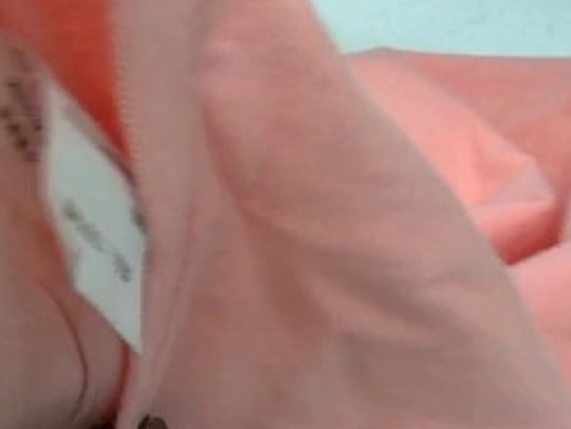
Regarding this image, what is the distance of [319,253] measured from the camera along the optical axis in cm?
17.6

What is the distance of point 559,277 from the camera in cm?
22.8

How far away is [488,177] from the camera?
0.960 feet

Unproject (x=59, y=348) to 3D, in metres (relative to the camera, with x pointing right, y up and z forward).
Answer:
(-0.036, -0.021, 0.132)

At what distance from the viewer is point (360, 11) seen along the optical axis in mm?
351

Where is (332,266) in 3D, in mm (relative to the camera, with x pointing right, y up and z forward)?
(9, -11, 177)

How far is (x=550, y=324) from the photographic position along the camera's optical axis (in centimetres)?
22.8

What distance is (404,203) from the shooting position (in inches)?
6.91

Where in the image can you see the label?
[78,227]

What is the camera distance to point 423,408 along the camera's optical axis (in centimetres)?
17.9

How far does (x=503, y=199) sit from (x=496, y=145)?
0.03 metres

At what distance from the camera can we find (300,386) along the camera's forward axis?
7.11 inches
